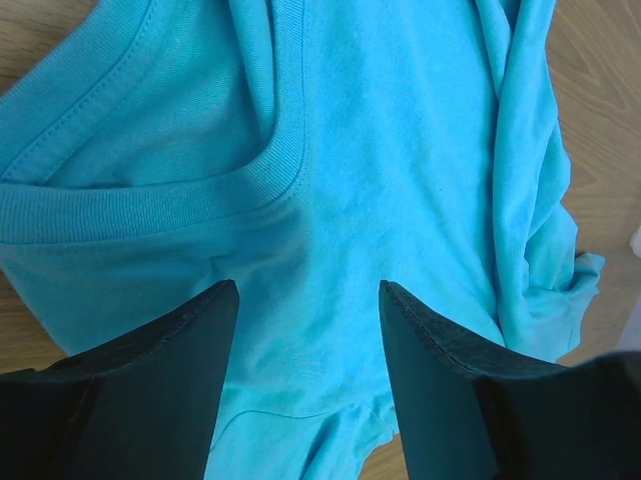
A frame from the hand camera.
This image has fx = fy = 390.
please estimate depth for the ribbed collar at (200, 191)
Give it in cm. about 14.5 centimeters
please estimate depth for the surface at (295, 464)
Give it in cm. about 23.0 centimeters
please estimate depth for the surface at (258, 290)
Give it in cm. about 16.7 centimeters
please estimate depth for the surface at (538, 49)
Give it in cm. about 22.1 centimeters
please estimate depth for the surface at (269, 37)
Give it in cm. about 13.2 centimeters
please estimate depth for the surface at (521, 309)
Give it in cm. about 31.9 centimeters
